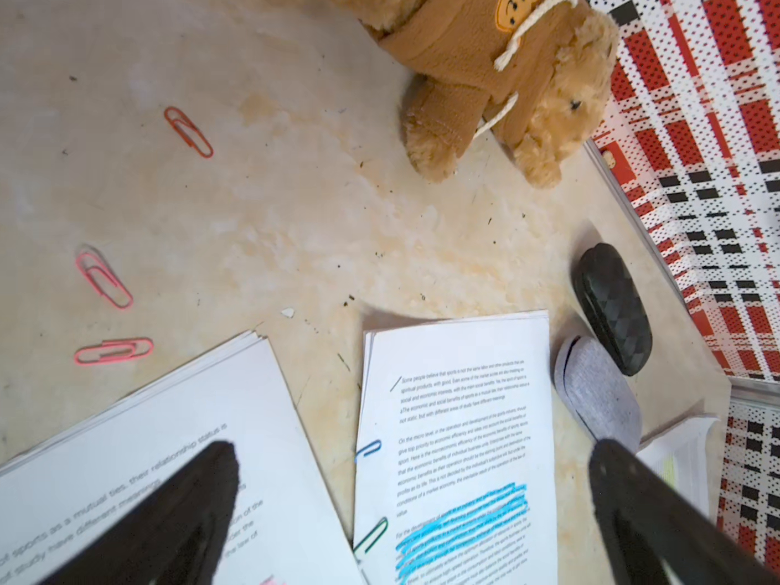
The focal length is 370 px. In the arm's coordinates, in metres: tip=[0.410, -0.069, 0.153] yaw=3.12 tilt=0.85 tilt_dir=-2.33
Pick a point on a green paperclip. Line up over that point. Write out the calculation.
Green paperclip: pixel (371, 535)
Spot straight below the gripper: (255, 373)
Error right in the picture: about 0.076 m
Error up in the picture: about -0.104 m
Picture right, in the arm's axes = (cos(yaw), sin(yaw)) = (cos(3.12), sin(3.12)) = (-1.000, 0.022)
Picture up, in the arm's axes = (-sin(yaw), cos(yaw)) = (-0.022, -1.000)
Move = error right * picture right + error up * picture up = 0.076 * (-1.000, 0.022) + (-0.104) * (-0.022, -1.000) = (-0.074, 0.106) m
Goal = tip + move = (0.410, -0.069) + (-0.074, 0.106) = (0.336, 0.037) m
Length of the move = sqrt((-0.074)^2 + 0.106^2) = 0.129 m
Already lined up (within 0.02 m)? 0.129 >= 0.02, so no
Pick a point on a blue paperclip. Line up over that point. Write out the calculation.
Blue paperclip: pixel (368, 448)
Spot straight below the gripper: (255, 373)
Error right in the picture: about 0.072 m
Error up in the picture: about -0.052 m
Picture right, in the arm's axes = (cos(yaw), sin(yaw)) = (cos(3.12), sin(3.12)) = (-1.000, 0.022)
Picture up, in the arm's axes = (-sin(yaw), cos(yaw)) = (-0.022, -1.000)
Move = error right * picture right + error up * picture up = 0.072 * (-1.000, 0.022) + (-0.052) * (-0.022, -1.000) = (-0.071, 0.054) m
Goal = tip + move = (0.410, -0.069) + (-0.071, 0.054) = (0.339, -0.015) m
Length of the move = sqrt((-0.071)^2 + 0.054^2) = 0.089 m
Already lined up (within 0.02 m)? 0.089 >= 0.02, so no
